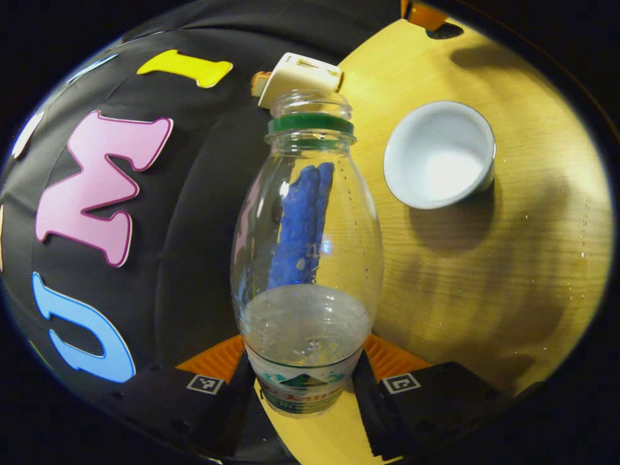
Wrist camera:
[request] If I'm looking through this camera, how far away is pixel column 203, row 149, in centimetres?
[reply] Roughly 34.3 cm from the viewpoint.
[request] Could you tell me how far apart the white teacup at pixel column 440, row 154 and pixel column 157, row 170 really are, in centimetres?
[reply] They're about 43.9 cm apart.
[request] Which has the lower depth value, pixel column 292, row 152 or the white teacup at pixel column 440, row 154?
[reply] It's pixel column 292, row 152.
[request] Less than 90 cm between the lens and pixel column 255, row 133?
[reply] Yes.
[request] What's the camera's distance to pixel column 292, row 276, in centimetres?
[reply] About 7.1 cm from the camera.
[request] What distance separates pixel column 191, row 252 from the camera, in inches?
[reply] The depth is 13.3 in.
